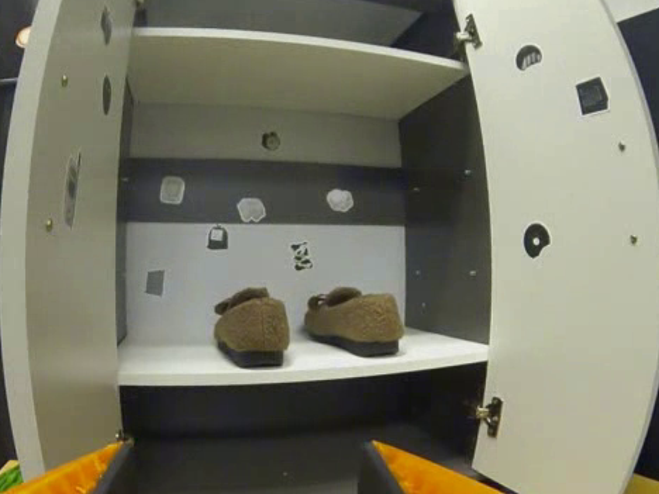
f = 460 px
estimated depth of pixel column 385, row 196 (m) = 0.799
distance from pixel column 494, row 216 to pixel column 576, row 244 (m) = 0.151
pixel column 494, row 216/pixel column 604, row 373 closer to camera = pixel column 604, row 373
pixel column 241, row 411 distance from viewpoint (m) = 0.689
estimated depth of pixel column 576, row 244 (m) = 0.417
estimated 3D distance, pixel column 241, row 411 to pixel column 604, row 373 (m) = 0.554
